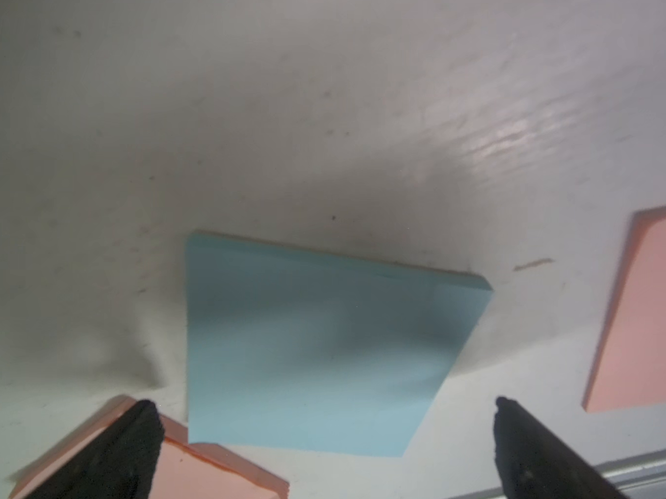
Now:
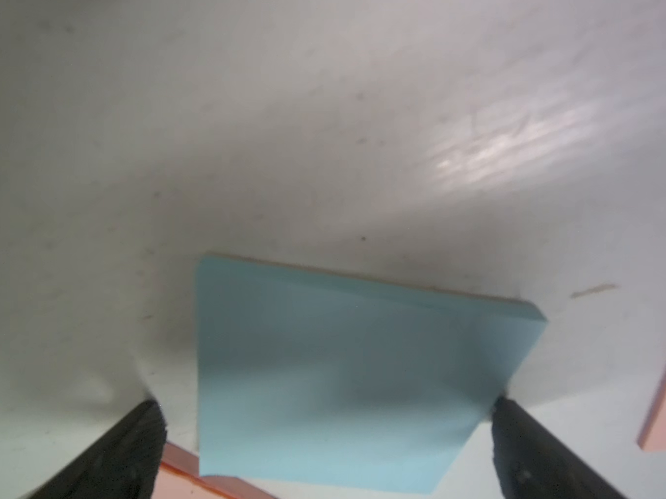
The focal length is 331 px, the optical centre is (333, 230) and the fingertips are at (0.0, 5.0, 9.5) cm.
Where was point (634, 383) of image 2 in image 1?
[572, 348]
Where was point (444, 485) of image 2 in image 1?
[414, 447]
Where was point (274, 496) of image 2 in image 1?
[257, 465]
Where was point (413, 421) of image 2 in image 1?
[382, 384]
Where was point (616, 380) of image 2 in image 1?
[557, 345]
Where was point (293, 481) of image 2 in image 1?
[275, 447]
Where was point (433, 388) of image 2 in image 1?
[400, 351]
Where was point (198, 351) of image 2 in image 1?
[188, 322]
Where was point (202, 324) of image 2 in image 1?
[192, 296]
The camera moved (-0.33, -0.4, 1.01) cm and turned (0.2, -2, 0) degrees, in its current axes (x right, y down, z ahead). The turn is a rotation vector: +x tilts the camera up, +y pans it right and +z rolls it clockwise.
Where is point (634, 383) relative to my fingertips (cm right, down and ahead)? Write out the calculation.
Same point in image 1: (572, 348)
Lens distortion: small
Without the rotation = (572, 348) rotated by (-0.2, 2, 0) degrees = (590, 352)
Parallax in x = 590 − 634 = -44 px
Pixels from centre = 590 − 333 = 257 px
Depth = (focal length × move right − pixels from centre × move ahead) / parallax = (331 × (-0.33) − 257 × 1.01) / (-44) = (-109.23 − 259.57) / (-44) = -368.8 / (-44) = 8.4 cm
Right of the camera ≈ 7.7 cm
Down from the camera ≈ 3.7 cm
From the fingertips = (right, down, depth) − fingertips = (7.7, 3.7, 8.4) − (0.0, 5.0, 9.5) = (7.7, -1.3, -1.1) cm
Between the fingers? no
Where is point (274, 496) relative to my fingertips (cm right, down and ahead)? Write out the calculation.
Same point in image 1: (257, 465)
Lens distortion: small
Without the rotation = (257, 465) rotated by (-0.2, 2, 0) degrees = (269, 465)
Parallax in y = 465 − 496 = -31 px
Pixels from centre = 465 − 230 = 235 px
Depth = (focal length × move down − pixels from centre × move ahead) / parallax = (331 × (-0.4) − 235 × 1.01) / (-31) = (-132.4 − 237.35) / (-31) = -369.75 / (-31) = 11.9 cm
Right of the camera ≈ -2.1 cm
Down from the camera ≈ 9.0 cm
From the fingertips = (right, down, depth) − fingertips = (-2.1, 9.0, 11.9) − (0.0, 5.0, 9.5) = (-2.1, 4.0, 2.4) cm
Between the fingers? no
